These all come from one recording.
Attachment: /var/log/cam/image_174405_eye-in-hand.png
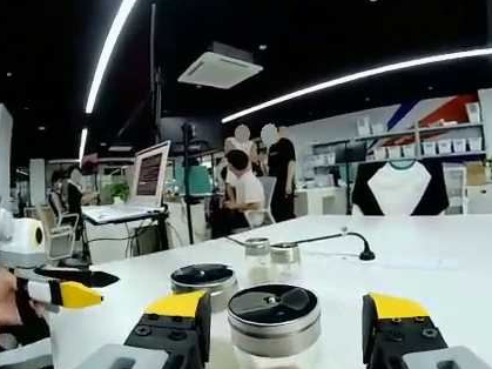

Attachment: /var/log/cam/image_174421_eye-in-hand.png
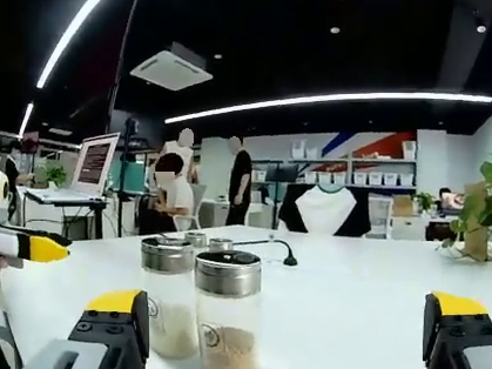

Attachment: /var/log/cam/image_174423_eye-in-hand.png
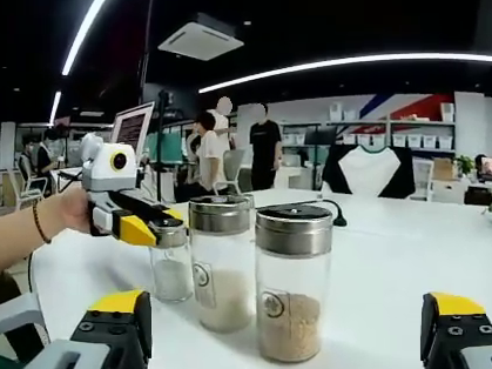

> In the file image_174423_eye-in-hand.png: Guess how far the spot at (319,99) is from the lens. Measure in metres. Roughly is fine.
~5.1 metres
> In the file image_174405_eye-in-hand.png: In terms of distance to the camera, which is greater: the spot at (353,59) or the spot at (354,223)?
the spot at (353,59)
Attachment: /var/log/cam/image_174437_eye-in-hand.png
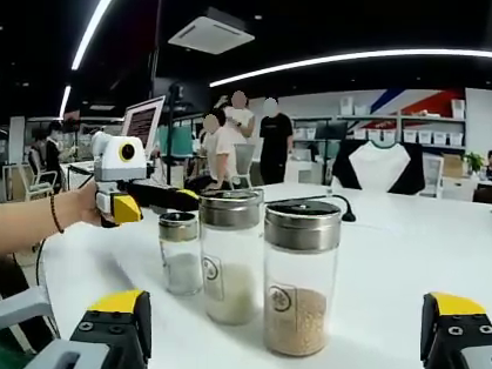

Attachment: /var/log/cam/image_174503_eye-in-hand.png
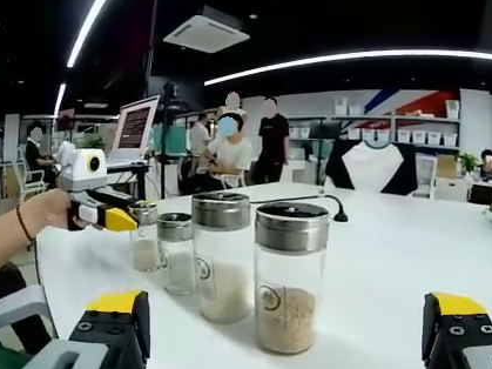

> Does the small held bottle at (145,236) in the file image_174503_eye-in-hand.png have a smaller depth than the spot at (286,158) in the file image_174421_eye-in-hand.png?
yep
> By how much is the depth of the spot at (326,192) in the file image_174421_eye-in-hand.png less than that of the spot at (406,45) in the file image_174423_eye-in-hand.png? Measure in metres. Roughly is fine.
1.4 metres
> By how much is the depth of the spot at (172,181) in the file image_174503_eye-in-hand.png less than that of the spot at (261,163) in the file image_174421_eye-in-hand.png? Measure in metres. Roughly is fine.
3.4 metres
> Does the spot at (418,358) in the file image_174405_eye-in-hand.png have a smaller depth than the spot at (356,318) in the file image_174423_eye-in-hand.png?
yep
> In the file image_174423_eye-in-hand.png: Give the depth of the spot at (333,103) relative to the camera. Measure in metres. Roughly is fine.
~4.9 metres
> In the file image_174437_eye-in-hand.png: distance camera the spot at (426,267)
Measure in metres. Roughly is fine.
~0.3 metres
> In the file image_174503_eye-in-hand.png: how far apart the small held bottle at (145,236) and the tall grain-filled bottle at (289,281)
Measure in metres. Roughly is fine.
~0.2 metres
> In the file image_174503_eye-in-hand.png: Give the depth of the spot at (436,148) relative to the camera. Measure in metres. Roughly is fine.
~3.5 metres
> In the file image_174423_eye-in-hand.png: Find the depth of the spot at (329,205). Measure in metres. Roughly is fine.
~0.8 metres
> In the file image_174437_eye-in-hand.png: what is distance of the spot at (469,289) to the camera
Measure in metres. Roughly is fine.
~0.2 metres
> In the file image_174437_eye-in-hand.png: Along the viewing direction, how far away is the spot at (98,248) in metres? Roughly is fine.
~0.4 metres
